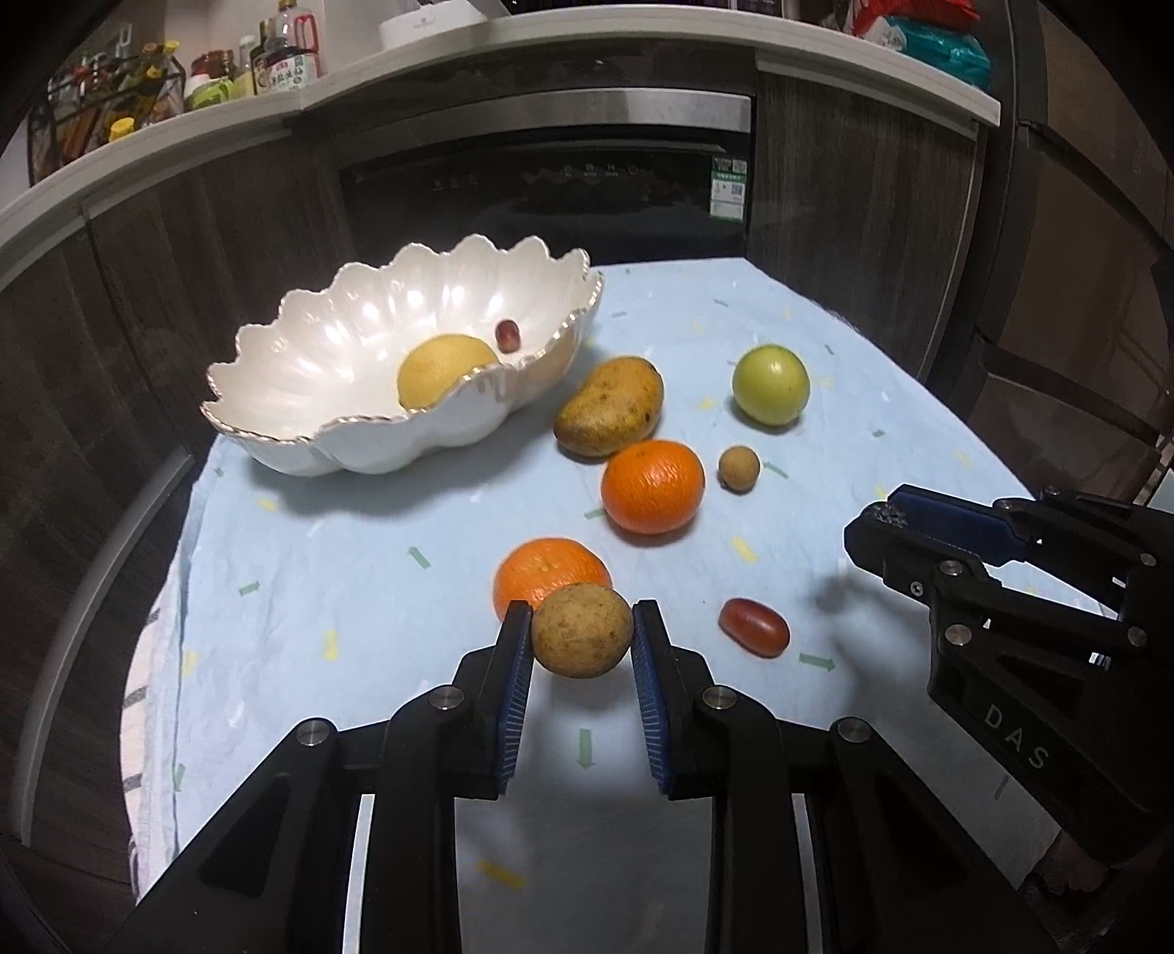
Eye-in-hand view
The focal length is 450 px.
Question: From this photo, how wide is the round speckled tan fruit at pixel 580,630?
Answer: Just about 25 millimetres.

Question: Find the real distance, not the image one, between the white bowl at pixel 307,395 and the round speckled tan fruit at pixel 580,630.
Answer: approx 306 millimetres

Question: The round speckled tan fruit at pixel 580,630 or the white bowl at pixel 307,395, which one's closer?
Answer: The round speckled tan fruit sits closer.

